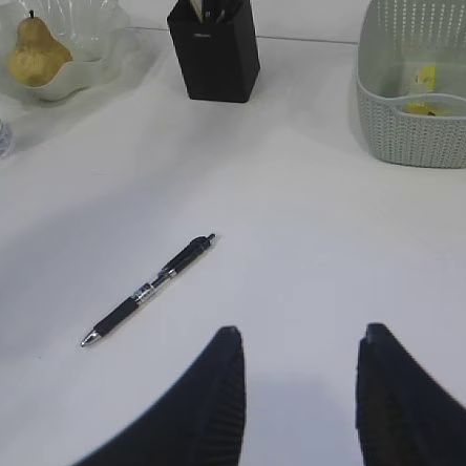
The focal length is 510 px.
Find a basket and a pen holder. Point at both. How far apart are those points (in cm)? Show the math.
Basket: pixel (465, 39), depth ≈ 60.3 cm
Pen holder: pixel (218, 57), depth ≈ 57.1 cm
Difference across the image ≈ 28.3 cm
Depth difference = 60.3 − 57.1 = 3.2 cm
Total distance = √(difference across the image² + depth difference²) = √(28.3² + 3.2²) = 28.5 cm
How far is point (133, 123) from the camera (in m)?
0.609
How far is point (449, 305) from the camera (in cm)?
43.2
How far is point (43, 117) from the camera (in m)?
0.627
